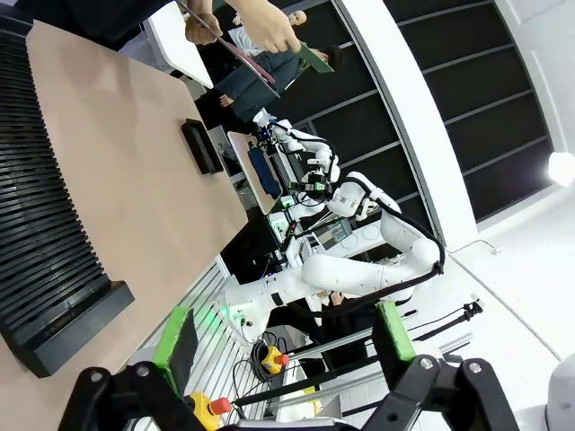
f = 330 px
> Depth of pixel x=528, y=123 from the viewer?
The camera is 4310 mm from pixel x=528, y=123.
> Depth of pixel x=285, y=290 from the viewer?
The camera is 1037 mm from pixel x=285, y=290.
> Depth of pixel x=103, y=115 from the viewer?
The camera is 541 mm from pixel x=103, y=115.
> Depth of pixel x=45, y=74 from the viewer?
The camera is 389 mm from pixel x=45, y=74.
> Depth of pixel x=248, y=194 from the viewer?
The camera is 2148 mm from pixel x=248, y=194.
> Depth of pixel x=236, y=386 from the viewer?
The camera is 869 mm from pixel x=236, y=386.
